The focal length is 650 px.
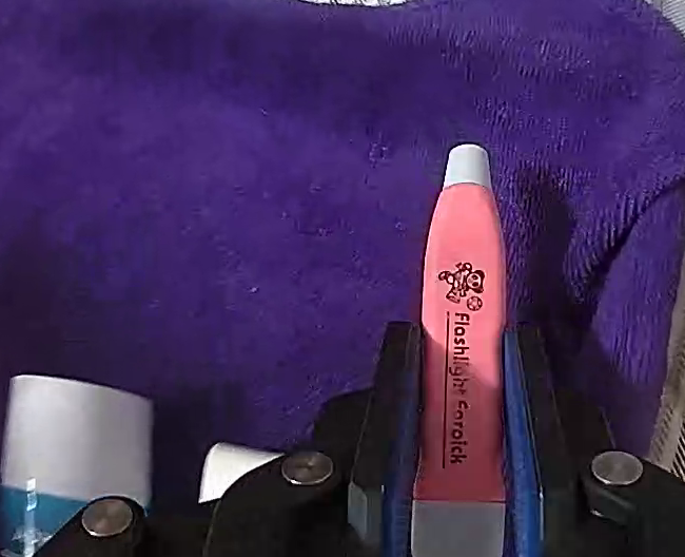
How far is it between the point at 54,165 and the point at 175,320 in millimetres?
75

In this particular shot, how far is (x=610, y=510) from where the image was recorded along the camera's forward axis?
0.246ft

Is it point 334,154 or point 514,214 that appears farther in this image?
point 334,154

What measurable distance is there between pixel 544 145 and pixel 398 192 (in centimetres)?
4.1

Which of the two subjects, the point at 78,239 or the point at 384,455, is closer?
the point at 384,455

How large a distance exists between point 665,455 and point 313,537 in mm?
100

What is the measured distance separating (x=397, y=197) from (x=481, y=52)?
0.144ft

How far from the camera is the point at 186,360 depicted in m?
0.167

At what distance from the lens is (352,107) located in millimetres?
169

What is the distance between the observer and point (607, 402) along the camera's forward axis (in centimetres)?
11.8

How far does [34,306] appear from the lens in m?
0.183

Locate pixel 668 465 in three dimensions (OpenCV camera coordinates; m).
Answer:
(0.075, 0.048, 0.137)

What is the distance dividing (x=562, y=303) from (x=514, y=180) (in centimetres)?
3.3

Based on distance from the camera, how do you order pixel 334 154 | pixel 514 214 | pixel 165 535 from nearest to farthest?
pixel 165 535
pixel 514 214
pixel 334 154

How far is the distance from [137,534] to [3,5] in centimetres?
20.8

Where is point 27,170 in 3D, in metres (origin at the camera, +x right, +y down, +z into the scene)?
(-0.109, -0.032, 0.202)

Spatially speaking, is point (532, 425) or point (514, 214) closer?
point (532, 425)

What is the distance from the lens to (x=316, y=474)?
0.275 feet

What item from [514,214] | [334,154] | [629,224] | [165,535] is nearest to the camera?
[165,535]

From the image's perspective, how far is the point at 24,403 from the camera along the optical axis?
0.133m

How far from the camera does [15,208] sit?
19.7 centimetres

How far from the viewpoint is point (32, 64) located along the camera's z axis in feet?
0.692

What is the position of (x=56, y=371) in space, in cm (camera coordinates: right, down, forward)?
(-8.3, 2.9, 17.4)
